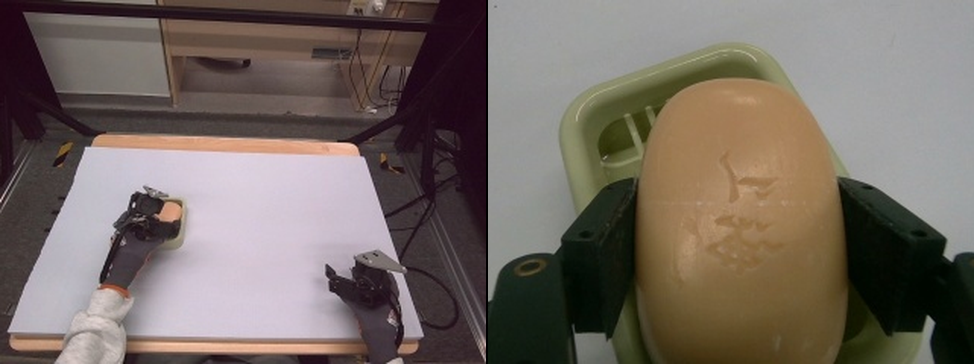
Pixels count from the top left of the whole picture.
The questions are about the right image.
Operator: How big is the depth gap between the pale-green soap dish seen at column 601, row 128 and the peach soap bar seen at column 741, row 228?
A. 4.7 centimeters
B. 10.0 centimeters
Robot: A. 4.7 centimeters
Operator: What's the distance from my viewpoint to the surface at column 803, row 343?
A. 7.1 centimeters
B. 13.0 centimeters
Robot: A. 7.1 centimeters
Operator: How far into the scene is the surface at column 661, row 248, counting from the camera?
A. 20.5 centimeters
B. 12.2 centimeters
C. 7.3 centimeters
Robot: C. 7.3 centimeters
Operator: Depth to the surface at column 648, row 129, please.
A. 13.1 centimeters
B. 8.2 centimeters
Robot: A. 13.1 centimeters
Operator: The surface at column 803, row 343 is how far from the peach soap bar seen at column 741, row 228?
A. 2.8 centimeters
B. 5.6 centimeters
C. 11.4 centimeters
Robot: A. 2.8 centimeters
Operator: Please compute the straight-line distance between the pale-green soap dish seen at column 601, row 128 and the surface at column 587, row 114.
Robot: 0.8 centimeters
